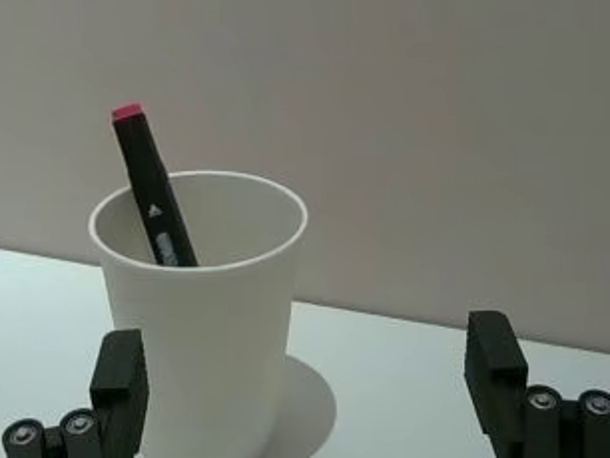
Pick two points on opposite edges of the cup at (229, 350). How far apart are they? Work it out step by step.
Physical span: about 12.7 cm
Edges: (186, 171), (255, 457)
Apparent span = sqrt((255 - 186)^2 + (457 - 171)^2) = 294 px
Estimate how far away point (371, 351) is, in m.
0.42
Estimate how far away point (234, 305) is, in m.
0.29
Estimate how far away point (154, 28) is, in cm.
42.7
